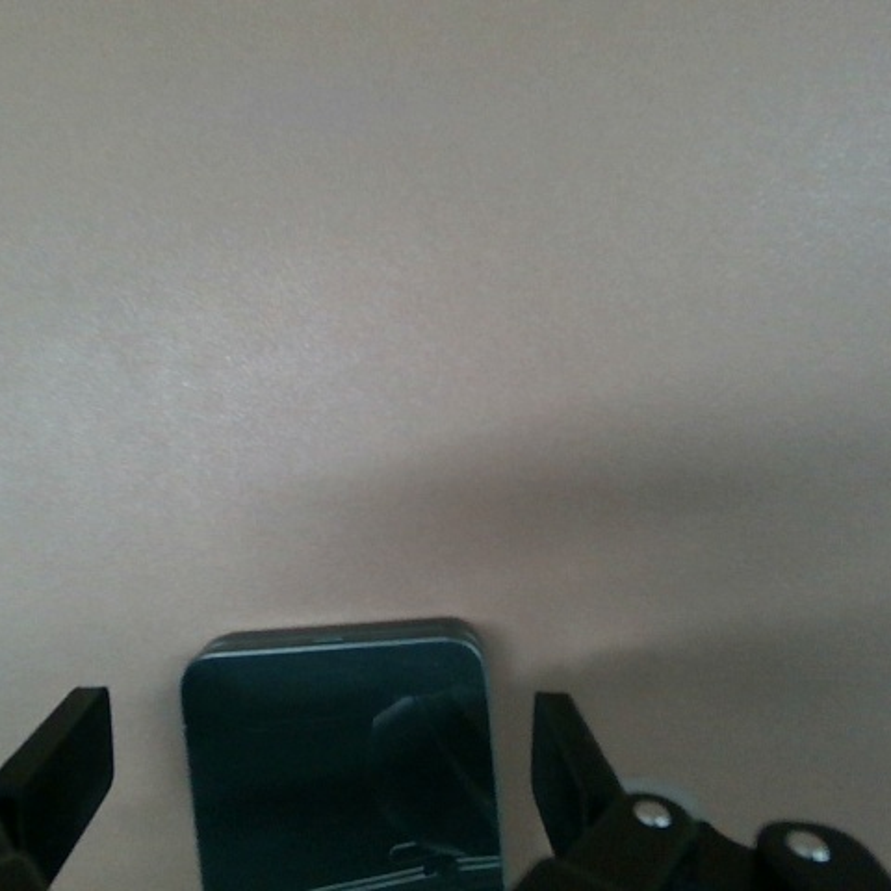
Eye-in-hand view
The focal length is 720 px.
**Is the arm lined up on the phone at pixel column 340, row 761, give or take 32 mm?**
Yep.

